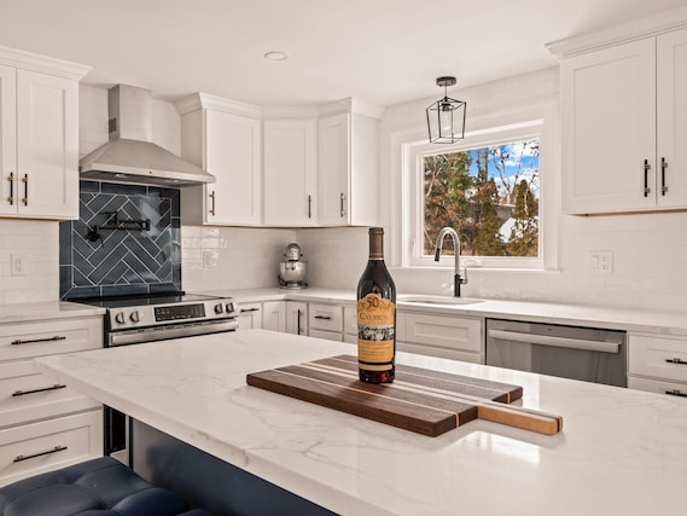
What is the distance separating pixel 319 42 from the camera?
9.70 ft

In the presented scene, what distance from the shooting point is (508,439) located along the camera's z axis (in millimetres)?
939

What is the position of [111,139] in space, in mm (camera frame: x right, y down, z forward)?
(-1556, -794, 3713)

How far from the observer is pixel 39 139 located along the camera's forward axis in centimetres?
313

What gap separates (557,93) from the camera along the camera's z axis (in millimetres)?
3339

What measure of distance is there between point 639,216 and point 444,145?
145cm

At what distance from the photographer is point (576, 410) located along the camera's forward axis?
1118mm

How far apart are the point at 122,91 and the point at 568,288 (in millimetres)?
3071

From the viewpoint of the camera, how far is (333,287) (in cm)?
459

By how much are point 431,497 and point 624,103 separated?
2.62 meters

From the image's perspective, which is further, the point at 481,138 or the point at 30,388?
the point at 481,138

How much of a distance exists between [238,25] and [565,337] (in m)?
2.17

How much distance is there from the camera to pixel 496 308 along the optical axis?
9.78 feet

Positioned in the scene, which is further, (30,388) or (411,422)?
(30,388)

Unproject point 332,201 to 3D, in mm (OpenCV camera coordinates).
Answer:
(-81, -421, 4124)

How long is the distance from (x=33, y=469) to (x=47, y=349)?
2.01ft

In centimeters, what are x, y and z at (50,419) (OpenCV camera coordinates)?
(-153, 84, 288)

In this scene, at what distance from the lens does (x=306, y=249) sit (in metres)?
4.82

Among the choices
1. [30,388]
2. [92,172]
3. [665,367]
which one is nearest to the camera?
[665,367]

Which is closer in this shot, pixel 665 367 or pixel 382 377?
pixel 382 377

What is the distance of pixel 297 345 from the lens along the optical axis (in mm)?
1841

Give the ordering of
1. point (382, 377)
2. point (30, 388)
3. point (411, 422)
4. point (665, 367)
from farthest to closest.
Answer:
point (30, 388) → point (665, 367) → point (382, 377) → point (411, 422)

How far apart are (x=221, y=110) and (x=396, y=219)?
4.96 ft
